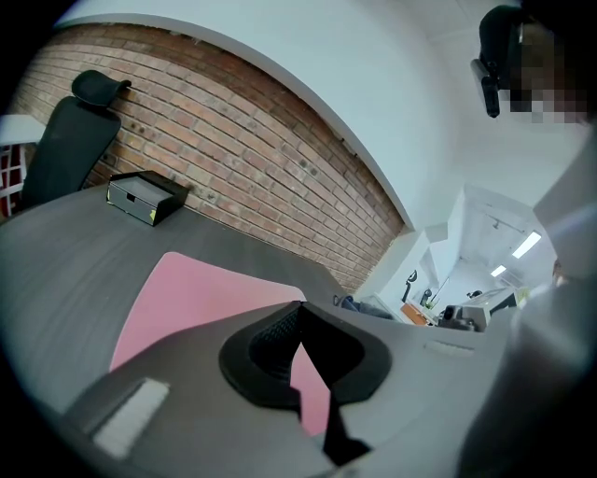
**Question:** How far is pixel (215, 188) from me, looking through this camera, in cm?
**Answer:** 54.6 cm

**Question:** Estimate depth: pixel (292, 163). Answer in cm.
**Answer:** 62.7 cm

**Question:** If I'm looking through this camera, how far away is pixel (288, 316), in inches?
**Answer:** 3.3 in

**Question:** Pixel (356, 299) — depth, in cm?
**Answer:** 128.8 cm

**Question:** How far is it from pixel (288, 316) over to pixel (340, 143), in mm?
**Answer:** 826 mm

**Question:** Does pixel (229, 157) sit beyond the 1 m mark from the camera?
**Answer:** no

